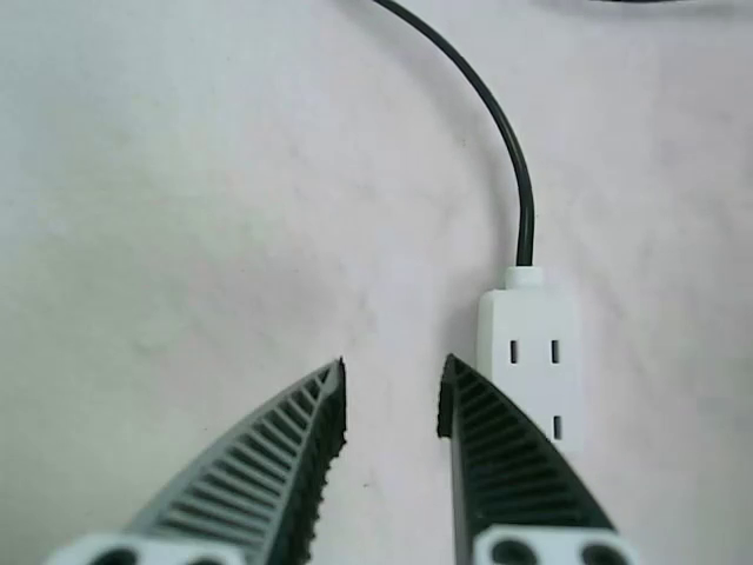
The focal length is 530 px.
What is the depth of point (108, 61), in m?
0.19
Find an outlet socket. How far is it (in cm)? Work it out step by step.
Pixel: (530, 341)
Edge pixels: (477, 360), (580, 360)
Apparent size = 580 - 477 = 103 px
Physical size: about 2.9 cm
Distance = focal length * physical size / apparent size = 530 * 2.9 / 103 = 14.9 cm
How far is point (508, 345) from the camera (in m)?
0.16
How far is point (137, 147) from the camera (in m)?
0.19
